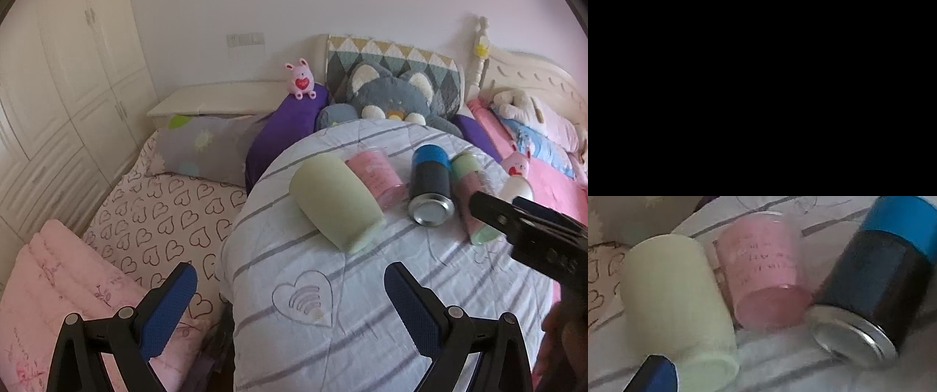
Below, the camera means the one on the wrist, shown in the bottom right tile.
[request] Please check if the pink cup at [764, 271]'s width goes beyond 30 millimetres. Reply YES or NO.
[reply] YES
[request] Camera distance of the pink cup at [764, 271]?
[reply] about 27.1 centimetres
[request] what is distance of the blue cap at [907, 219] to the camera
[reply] about 26.2 centimetres
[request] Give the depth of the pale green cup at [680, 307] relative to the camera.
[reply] about 24.9 centimetres
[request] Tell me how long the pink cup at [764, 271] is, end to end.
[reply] about 8.8 centimetres
